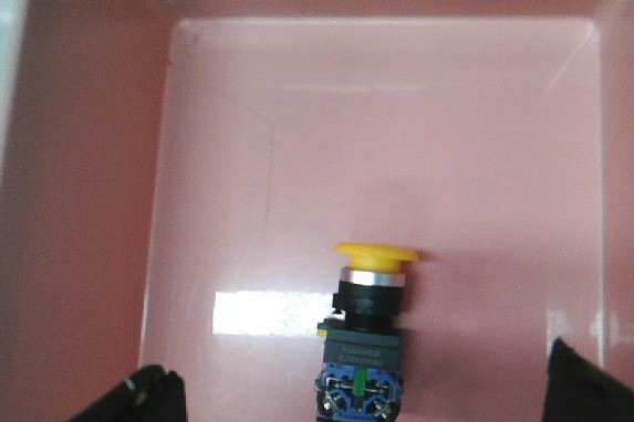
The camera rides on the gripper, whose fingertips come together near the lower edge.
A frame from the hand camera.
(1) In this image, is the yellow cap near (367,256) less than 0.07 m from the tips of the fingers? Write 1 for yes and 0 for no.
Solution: 0
